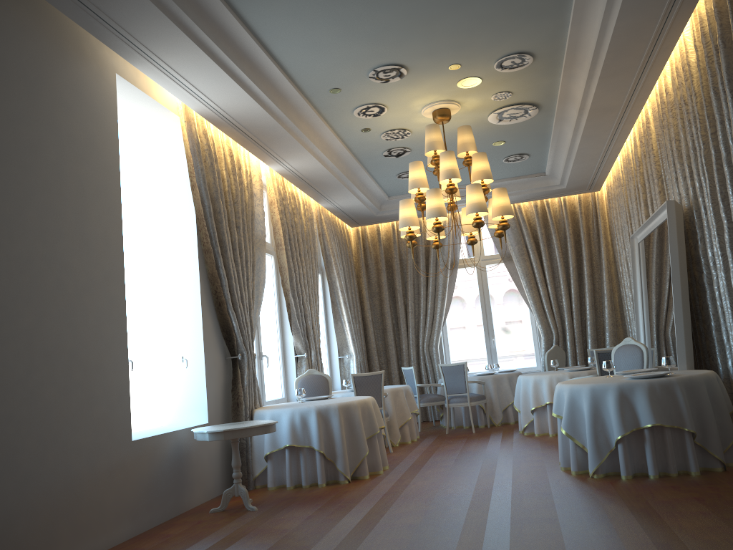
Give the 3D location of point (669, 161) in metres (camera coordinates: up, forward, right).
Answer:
(1.32, 7.36, 3.52)

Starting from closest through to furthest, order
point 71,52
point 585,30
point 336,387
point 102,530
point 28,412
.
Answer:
point 28,412, point 102,530, point 71,52, point 585,30, point 336,387

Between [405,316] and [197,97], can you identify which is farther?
[405,316]

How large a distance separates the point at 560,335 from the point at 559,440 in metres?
5.95

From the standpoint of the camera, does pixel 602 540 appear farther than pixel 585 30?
No

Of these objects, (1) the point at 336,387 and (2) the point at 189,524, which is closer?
(2) the point at 189,524

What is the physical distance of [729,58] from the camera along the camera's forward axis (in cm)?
538

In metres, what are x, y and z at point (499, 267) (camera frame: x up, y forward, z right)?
(0.23, 19.24, 4.02)

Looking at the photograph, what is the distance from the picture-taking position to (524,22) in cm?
614

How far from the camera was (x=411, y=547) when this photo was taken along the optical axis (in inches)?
163

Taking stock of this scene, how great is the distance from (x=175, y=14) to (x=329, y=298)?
24.3 feet

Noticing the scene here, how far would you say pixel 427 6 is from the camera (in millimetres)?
5686

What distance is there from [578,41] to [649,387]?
352 centimetres

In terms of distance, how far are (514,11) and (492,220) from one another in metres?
2.70

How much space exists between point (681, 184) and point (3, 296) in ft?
21.9

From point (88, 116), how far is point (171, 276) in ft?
6.99

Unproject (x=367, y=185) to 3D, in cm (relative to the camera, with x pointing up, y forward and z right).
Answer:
(154, 1099, 2)

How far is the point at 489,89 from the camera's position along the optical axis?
7.61 metres

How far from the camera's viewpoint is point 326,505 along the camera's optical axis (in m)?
5.67

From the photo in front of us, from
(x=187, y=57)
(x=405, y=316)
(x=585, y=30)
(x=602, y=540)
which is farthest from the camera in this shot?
(x=405, y=316)

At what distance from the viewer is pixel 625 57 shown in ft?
21.4

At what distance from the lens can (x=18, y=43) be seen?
4.63 metres

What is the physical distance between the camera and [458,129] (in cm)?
793
